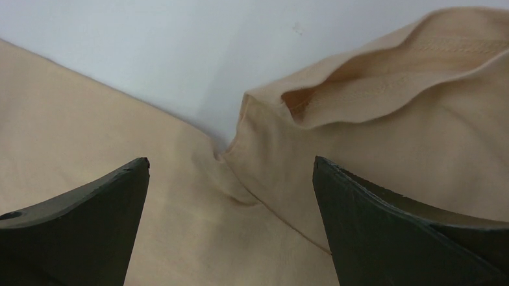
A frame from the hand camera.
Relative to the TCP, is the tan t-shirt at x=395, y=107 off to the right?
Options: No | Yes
Yes
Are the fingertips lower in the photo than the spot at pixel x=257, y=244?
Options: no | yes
no
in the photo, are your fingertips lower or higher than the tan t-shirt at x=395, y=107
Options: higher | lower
lower
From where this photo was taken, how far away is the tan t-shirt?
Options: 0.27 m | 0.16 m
0.16 m
